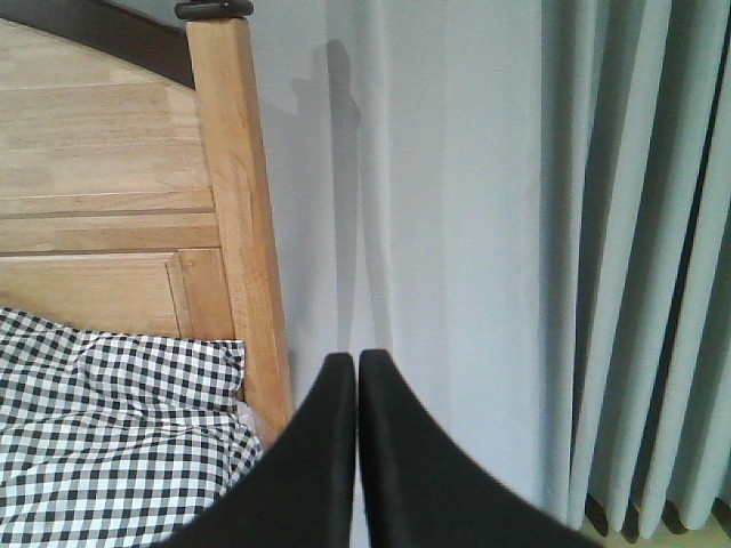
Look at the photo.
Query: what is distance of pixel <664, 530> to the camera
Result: Approximately 117.1 centimetres
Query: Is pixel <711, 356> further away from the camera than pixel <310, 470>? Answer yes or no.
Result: Yes
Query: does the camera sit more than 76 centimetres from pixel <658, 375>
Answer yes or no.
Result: Yes
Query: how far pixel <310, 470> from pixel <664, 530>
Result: Approximately 138.2 centimetres
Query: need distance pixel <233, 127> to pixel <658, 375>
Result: Approximately 84.3 centimetres
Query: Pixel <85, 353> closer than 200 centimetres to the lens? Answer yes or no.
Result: Yes
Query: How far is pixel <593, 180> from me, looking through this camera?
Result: Approximately 92.1 centimetres
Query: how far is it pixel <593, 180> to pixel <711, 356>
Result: Approximately 40.2 centimetres
